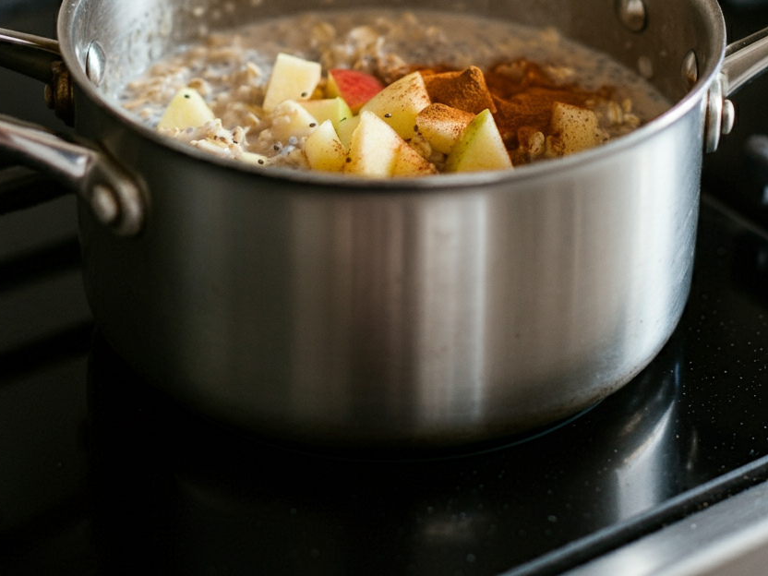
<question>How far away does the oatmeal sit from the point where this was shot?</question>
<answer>Measured from the camera, the oatmeal is 20.2 in away.</answer>
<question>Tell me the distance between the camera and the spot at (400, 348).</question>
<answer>The spot at (400, 348) lies at roughly 16.8 in from the camera.</answer>
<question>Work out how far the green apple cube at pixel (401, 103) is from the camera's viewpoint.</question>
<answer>The green apple cube at pixel (401, 103) appears at a camera distance of 20.0 in.</answer>
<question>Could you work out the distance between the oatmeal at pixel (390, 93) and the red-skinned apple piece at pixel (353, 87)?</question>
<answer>The segment joining the oatmeal at pixel (390, 93) and the red-skinned apple piece at pixel (353, 87) has a length of 1.3 in.</answer>
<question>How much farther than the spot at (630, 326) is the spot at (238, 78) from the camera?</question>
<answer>The camera's distance to the spot at (238, 78) is greater than its distance to the spot at (630, 326) by 4.1 in.</answer>
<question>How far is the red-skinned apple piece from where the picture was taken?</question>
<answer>The distance between the lens and the red-skinned apple piece is 21.4 in.</answer>
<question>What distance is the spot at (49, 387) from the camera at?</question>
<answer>The z-distance from the camera to the spot at (49, 387) is 19.0 in.</answer>
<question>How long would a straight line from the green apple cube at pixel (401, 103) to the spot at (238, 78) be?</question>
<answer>The spot at (238, 78) lies at a distance from the green apple cube at pixel (401, 103) of about 2.6 in.</answer>
